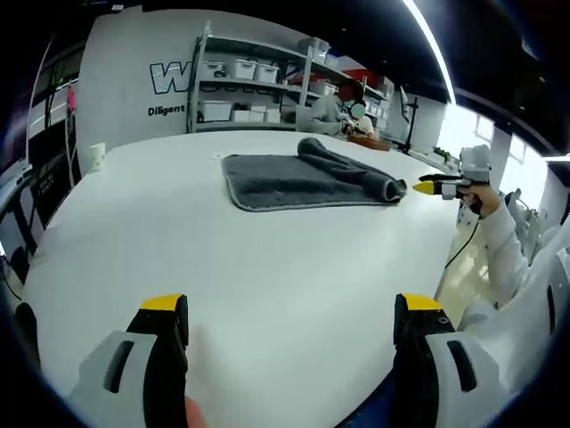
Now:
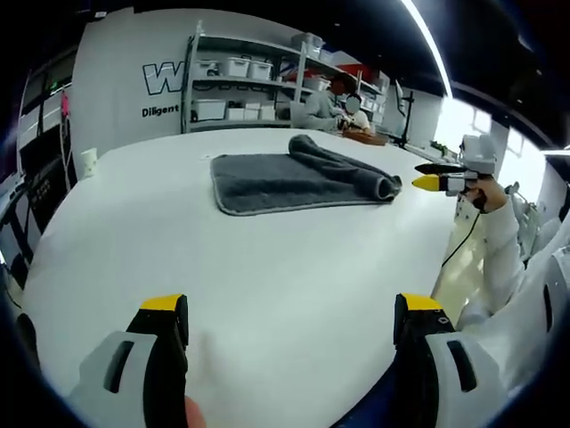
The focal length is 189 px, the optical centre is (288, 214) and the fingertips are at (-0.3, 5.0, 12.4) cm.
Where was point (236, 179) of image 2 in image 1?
[250, 177]
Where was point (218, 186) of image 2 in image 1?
[233, 184]
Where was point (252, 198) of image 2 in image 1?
[266, 195]
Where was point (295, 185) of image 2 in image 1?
[307, 185]
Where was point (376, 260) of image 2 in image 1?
[384, 258]
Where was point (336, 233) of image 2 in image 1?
[346, 231]
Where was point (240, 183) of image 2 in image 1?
[254, 181]
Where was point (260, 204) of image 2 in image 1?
[274, 201]
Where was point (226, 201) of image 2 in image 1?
[242, 197]
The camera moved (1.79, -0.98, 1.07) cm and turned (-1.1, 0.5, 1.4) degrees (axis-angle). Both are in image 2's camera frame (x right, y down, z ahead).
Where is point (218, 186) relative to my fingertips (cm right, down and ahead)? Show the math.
Same point in image 1: (233, 184)
Lens distortion: too large to triangulate
Depth ~ 31.1 cm
Right of the camera ~ -12.1 cm
Down from the camera ~ -4.8 cm
From the fingertips = (right, down, depth) - fingertips = (-12.1, -4.8, 31.1) - (-0.3, 5.0, 12.4) = (-11.8, -9.8, 18.7) cm
Would closing now pinch that exact spot? no
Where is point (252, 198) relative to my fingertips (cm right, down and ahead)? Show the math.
Same point in image 1: (266, 195)
Lens distortion: small
Corrected for the turn = (266, 195) rotated by (1.1, -0.5, -1.4) degrees = (264, 192)
Disparity in x = 264 - 252 = 12 px
Pixels from centre = 264 - 288 = -24 px
Depth = (focal length * move right - pixels from centre * move ahead) / disparity = (189 * 1.79 - (-24) * 1.07) / 12 = (338.31 - (-25.68)) / 12 = 363.99 / 12 = 30.3 cm
Right of the camera = (x - centre x) * depth / focal length = (252 - 288) * 30.3 / 189 = -5.8 cm
Down from the camera = (y - centre y) * depth / focal length = (198 - 214) * 30.3 / 189 = -2.6 cm
From the fingertips = (right, down, depth) - fingertips = (-5.8, -2.6, 30.3) - (-0.3, 5.0, 12.4) = (-5.5, -7.6, 17.9) cm
Would closing now pinch that exact spot? no
